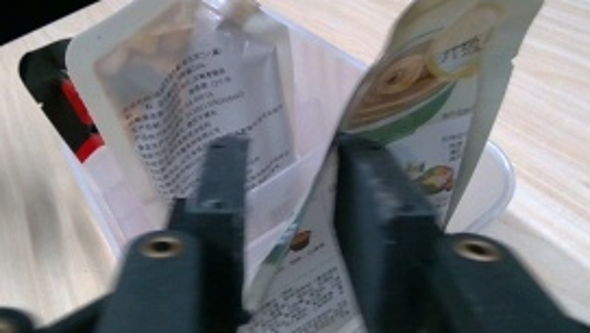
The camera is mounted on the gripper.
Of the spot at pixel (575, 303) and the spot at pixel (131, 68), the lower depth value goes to the spot at pixel (131, 68).
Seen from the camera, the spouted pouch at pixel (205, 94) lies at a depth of twenty centimetres.
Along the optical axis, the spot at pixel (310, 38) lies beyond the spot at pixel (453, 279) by nineteen centimetres.
